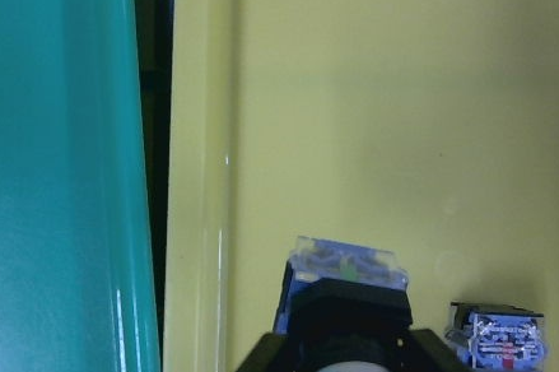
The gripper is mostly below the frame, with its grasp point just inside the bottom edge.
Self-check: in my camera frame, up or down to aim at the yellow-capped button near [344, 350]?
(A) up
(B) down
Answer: A
